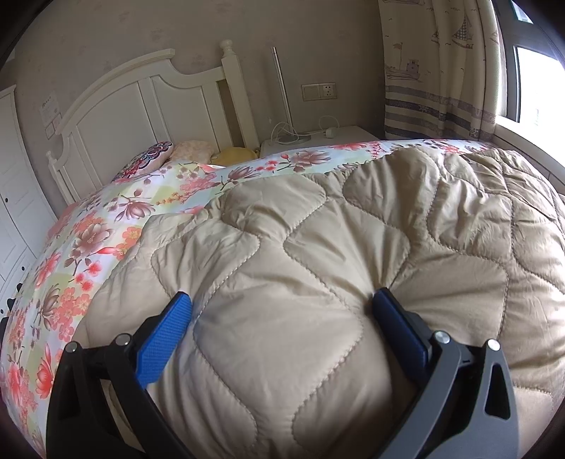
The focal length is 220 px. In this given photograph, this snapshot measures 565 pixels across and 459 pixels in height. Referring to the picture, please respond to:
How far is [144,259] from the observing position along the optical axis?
0.425ft

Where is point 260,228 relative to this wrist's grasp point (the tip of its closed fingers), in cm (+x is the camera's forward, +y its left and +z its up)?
(0.1, 1.2, 3.7)

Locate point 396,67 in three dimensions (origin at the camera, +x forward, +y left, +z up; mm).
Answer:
(587, -455, 652)

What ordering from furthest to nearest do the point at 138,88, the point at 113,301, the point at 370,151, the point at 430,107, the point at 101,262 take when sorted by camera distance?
the point at 138,88, the point at 430,107, the point at 370,151, the point at 101,262, the point at 113,301

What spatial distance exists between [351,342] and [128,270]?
140mm

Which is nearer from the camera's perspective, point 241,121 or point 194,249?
point 194,249

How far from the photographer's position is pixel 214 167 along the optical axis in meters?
0.435

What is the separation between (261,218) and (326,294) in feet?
0.207

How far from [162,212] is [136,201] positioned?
6.0 centimetres

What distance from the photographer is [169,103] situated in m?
0.833

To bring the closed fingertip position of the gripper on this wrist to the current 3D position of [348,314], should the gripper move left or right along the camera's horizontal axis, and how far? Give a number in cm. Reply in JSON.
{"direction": "right", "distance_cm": 3.1}

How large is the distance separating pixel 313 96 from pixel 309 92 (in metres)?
0.026

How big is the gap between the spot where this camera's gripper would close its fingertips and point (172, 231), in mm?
93

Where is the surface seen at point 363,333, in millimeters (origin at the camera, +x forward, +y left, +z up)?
(84, -36, -44)

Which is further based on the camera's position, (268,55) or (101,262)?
(268,55)

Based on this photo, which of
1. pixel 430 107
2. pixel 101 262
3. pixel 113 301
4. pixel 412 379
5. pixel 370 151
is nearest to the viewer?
pixel 412 379

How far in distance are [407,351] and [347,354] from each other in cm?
2.6

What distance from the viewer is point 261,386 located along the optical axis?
0.065m

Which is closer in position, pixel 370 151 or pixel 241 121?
pixel 370 151

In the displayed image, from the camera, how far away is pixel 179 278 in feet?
0.385

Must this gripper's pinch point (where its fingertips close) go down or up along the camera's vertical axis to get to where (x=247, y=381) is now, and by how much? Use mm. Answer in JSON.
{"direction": "down", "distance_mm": 21}

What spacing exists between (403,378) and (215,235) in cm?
12.9

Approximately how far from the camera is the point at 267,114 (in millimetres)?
948

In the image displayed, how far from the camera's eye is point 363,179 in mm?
144

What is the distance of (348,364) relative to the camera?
71mm

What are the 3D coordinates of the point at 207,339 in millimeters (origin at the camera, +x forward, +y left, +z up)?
(85, 33, -48)

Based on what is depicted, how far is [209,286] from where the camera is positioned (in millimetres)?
109
